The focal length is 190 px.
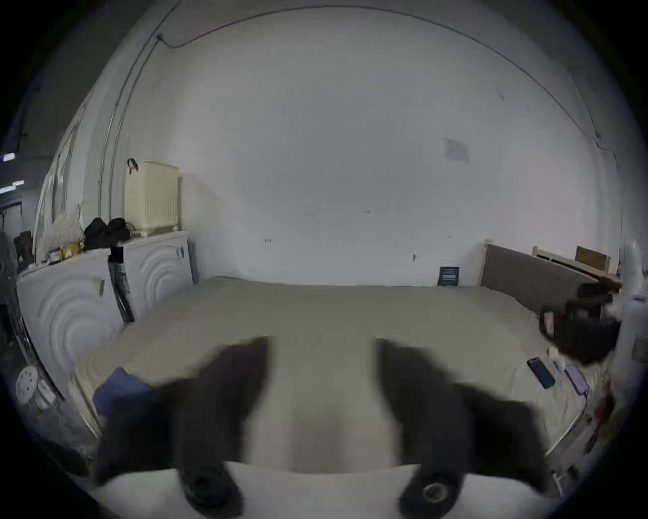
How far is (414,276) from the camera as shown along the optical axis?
122.8 cm

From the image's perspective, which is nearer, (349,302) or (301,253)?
(349,302)

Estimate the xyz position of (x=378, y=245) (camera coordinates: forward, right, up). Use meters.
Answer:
(1.192, 0.343, 0.096)

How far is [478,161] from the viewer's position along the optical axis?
1.012 meters

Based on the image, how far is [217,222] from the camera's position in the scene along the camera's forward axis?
1206 mm

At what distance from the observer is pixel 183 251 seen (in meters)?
1.083

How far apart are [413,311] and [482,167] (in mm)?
1246

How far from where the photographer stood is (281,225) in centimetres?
119.2

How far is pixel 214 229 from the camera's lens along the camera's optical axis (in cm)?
121.9

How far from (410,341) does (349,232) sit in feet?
2.489

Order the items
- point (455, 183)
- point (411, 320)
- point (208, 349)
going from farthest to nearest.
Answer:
1. point (455, 183)
2. point (411, 320)
3. point (208, 349)

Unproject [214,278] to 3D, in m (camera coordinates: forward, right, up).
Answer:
(1.198, -0.768, -0.126)

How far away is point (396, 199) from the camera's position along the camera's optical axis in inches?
44.23

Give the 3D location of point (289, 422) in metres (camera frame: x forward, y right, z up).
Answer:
(0.311, -0.075, -0.350)

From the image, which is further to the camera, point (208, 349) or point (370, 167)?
point (370, 167)

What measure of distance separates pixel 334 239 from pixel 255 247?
1.743 ft

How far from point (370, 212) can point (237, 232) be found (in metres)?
0.891

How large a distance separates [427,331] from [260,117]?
156.8cm

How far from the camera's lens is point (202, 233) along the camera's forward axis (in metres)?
1.228

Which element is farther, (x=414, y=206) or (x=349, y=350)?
(x=414, y=206)

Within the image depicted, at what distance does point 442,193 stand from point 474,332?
0.920 m

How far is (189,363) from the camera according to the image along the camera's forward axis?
43.1cm

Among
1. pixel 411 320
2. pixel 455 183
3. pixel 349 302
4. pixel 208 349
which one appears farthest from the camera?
pixel 455 183
